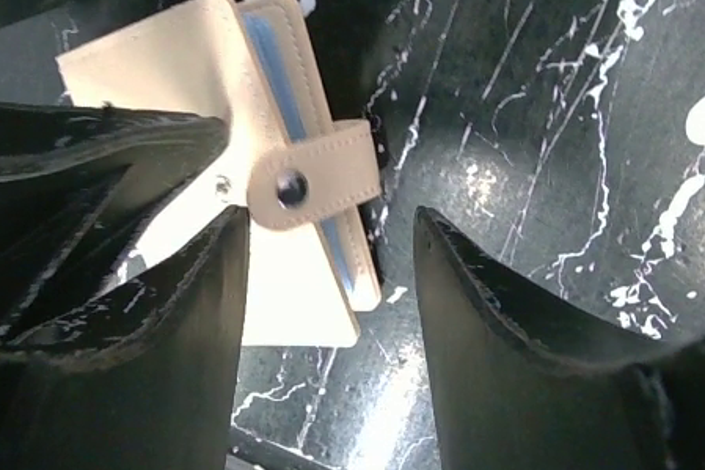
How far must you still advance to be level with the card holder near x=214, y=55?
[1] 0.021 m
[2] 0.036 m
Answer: 2
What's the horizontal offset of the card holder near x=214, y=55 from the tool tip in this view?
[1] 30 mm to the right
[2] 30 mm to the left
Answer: 2
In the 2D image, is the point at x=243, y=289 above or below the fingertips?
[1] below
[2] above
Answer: 1
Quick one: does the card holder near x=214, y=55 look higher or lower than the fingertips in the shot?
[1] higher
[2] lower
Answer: 1
